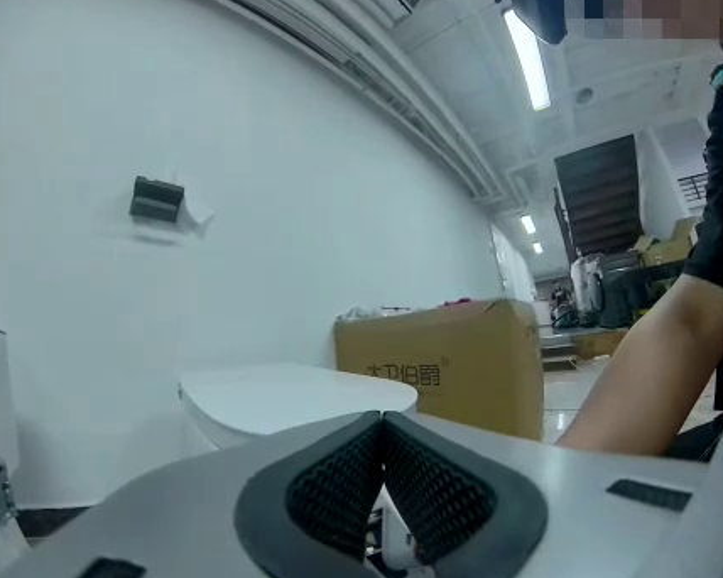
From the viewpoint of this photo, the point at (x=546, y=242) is 4.78 meters away.
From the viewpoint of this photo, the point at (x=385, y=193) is 1.80 meters away.
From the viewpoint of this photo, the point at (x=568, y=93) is 1.72 meters away.
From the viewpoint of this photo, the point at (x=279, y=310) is 1.04 meters away.
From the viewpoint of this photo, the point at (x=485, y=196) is 3.51 meters away.
